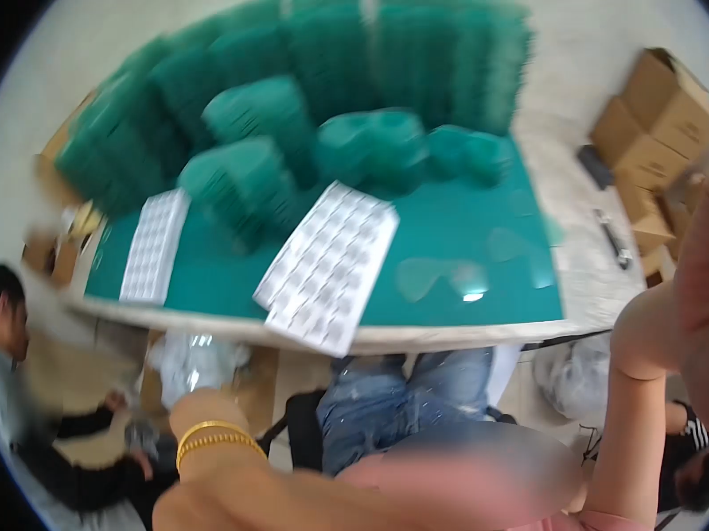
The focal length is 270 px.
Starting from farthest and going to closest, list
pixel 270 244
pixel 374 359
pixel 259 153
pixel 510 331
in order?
pixel 374 359, pixel 270 244, pixel 510 331, pixel 259 153

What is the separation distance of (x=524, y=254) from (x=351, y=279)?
12.92 inches

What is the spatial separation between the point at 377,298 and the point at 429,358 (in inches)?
8.50

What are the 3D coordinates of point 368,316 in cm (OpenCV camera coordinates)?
(2.2, 8.1, 43.4)

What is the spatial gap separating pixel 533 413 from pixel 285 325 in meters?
1.239

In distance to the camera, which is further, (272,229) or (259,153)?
(272,229)

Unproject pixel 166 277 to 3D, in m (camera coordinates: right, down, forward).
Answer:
(-0.413, 0.025, 0.497)

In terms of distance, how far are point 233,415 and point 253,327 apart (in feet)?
0.785

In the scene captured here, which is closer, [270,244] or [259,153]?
[259,153]

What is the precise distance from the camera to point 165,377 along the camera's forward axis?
788 millimetres

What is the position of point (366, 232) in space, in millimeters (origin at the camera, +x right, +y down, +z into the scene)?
(19, -55, 460)

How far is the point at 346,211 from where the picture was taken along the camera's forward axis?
48.9 centimetres

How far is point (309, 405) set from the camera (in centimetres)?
62.8

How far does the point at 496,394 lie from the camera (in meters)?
0.992

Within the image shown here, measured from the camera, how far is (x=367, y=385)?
0.534m

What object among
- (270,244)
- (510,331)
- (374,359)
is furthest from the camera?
(374,359)

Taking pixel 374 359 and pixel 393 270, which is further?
pixel 374 359

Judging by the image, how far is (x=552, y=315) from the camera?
1.309 ft

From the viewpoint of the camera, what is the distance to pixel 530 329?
394 mm

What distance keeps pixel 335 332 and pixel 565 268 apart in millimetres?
452

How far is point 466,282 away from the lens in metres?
0.437

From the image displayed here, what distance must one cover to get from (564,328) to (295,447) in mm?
655

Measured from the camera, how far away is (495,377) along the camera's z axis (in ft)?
3.288
